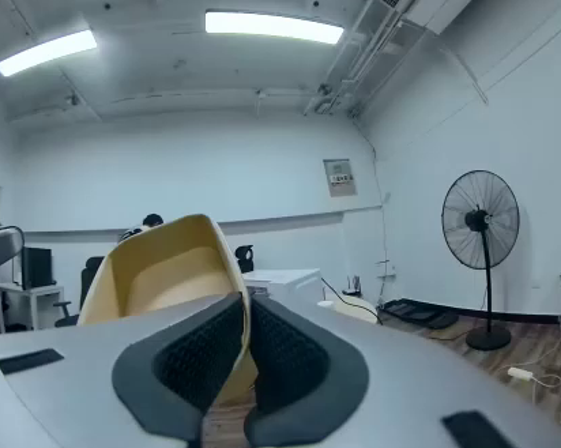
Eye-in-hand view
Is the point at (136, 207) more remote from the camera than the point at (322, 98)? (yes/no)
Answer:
no
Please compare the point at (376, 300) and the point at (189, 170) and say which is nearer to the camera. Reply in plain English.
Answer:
Between the point at (189, 170) and the point at (376, 300), the nearer to the camera turns out to be the point at (189, 170).
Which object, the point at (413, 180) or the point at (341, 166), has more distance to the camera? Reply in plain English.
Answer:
Measured from the camera, the farther of the point at (413, 180) and the point at (341, 166) is the point at (341, 166).
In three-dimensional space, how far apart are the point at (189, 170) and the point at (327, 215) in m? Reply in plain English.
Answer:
In the real scene, the point at (189, 170) and the point at (327, 215) are separated by 1.97 m, point to point.
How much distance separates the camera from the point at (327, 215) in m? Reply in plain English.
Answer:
The z-distance from the camera to the point at (327, 215) is 2.93 m.
